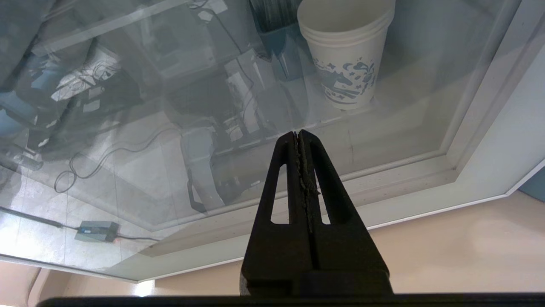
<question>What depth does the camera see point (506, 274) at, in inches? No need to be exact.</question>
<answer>roughly 9 in</answer>
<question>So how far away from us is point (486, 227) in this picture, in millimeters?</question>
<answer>roughly 243 mm</answer>
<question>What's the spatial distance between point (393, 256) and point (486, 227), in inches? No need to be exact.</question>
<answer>roughly 3 in</answer>
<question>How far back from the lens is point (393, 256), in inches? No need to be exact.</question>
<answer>roughly 10 in</answer>
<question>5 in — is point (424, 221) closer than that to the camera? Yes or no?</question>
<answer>no</answer>
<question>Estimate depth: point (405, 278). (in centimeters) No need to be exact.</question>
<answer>roughly 24 cm</answer>
